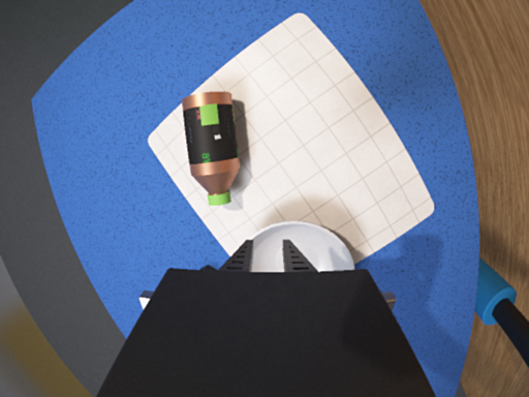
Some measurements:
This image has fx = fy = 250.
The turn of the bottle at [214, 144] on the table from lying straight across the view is 84 deg.
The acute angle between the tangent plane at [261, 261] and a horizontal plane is 35 deg.
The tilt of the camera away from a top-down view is 18 deg.
